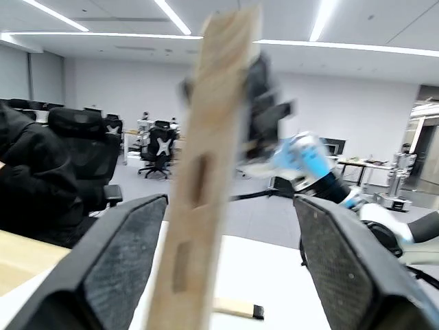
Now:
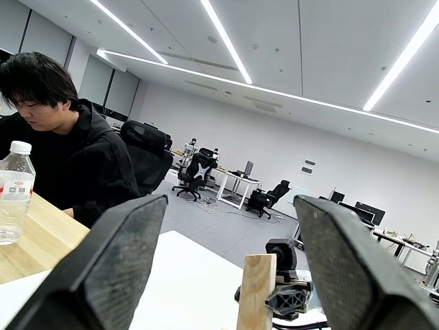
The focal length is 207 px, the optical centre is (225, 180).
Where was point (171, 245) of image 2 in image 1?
hidden
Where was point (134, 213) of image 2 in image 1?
on the gripper
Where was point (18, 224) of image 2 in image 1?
out of view
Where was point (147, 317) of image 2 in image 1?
hidden
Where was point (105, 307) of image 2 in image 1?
on the gripper
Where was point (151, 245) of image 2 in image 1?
on the gripper
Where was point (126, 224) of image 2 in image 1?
on the gripper
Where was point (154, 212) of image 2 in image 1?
on the gripper
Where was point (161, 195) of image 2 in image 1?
on the gripper
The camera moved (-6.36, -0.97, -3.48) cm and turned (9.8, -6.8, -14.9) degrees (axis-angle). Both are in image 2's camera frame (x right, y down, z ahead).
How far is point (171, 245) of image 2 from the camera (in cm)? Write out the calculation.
Same point in image 1: hidden, so can't triangulate
Depth ≈ 66.9 cm
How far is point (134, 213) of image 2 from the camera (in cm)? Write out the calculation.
Same point in image 1: it moves with the camera, so can't triangulate
Depth ≈ 7.0 cm
